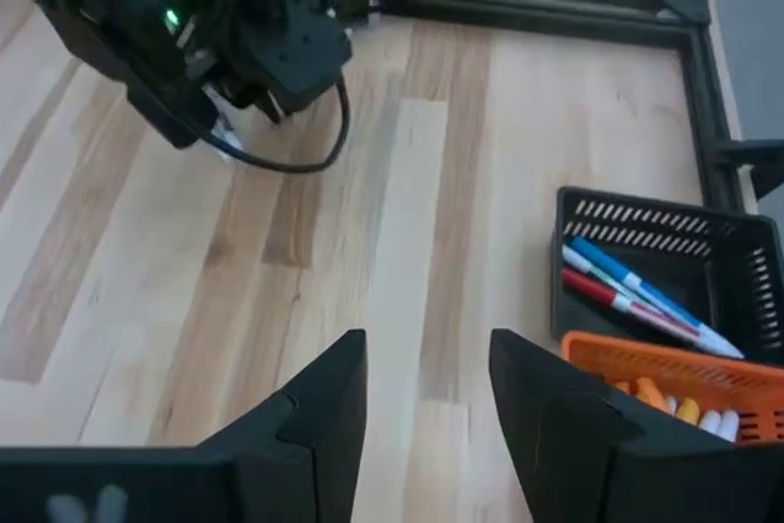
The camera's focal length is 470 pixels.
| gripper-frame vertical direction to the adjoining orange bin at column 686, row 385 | Down. |
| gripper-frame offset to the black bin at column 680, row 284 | 0.221 m to the right / 0.087 m down / 0.241 m forward. |
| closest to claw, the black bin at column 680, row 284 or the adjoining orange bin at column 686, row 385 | The adjoining orange bin. |
